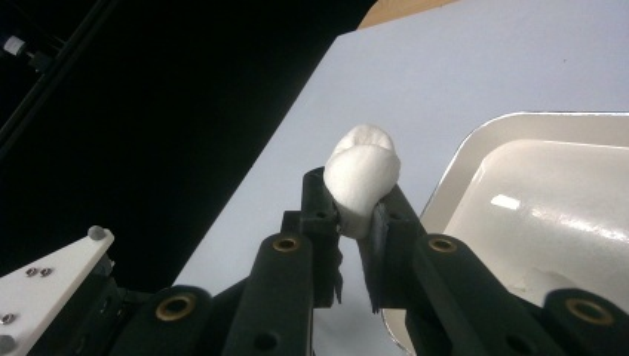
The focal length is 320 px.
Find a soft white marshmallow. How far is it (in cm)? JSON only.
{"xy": [361, 174], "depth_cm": 8.8}
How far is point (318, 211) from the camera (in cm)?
8.4
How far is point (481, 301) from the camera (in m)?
0.055
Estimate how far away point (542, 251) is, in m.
0.158
